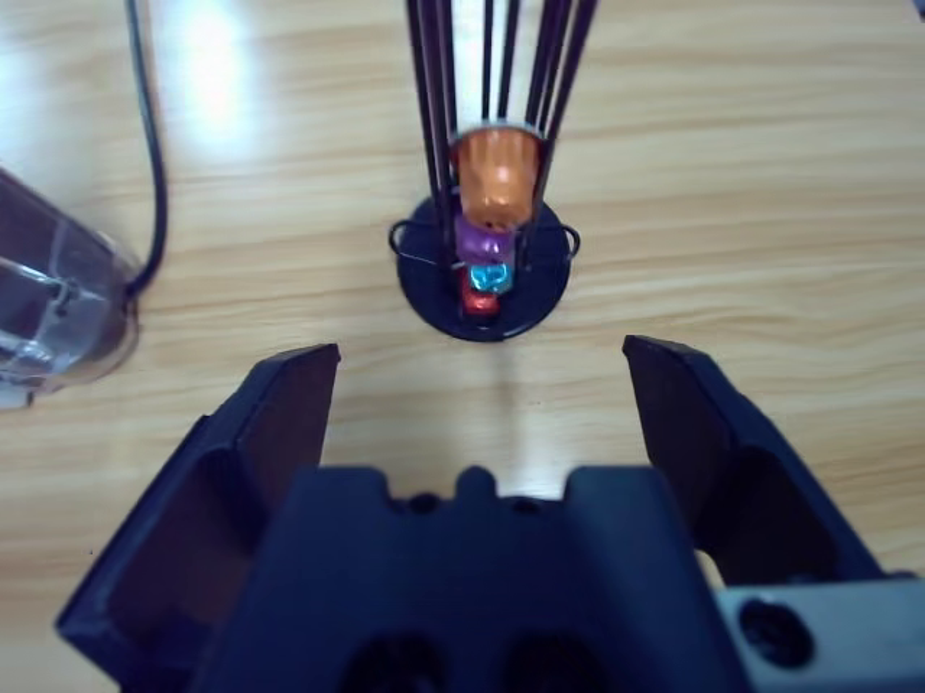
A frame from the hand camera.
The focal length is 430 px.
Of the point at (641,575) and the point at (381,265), the point at (641,575) is higher.
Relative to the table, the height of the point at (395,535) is 203 millimeters.
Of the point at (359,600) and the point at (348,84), the point at (359,600) is higher.
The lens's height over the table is 257 millimeters.
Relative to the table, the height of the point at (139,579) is 196 millimeters.
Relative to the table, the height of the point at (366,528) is 203 millimeters.
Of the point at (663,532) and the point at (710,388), the point at (710,388) is lower.
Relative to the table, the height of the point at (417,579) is 207 millimeters.
